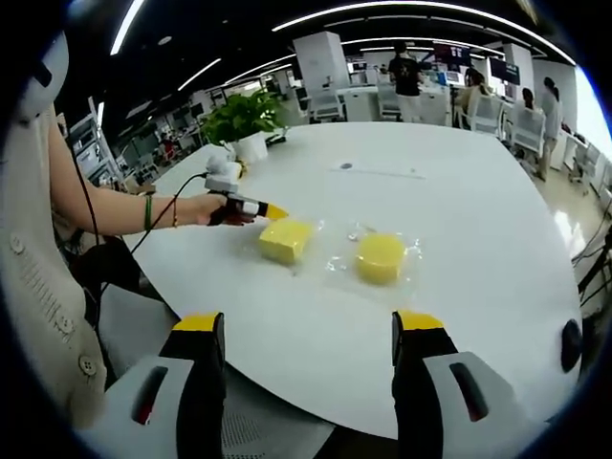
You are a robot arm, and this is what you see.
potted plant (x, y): [244, 120]
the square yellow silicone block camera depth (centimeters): 37
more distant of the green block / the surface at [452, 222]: No green block in view
